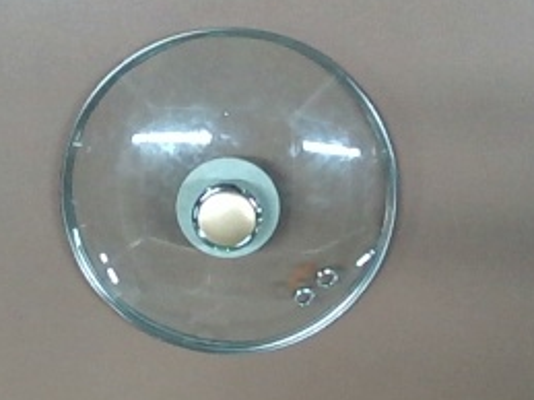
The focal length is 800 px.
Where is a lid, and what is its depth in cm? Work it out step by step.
Position in the image: (229, 174)
Edge pixels: (64, 190), (396, 190)
Span in the image = 396 - 64 = 332 px
Actual span ~ 24.0 cm
Depth = focal length * actual span / span in the image = 800 * 24.0 / 332 = 57.8 cm
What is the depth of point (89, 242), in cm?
59.0
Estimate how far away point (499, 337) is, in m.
0.597
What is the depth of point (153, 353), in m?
0.607
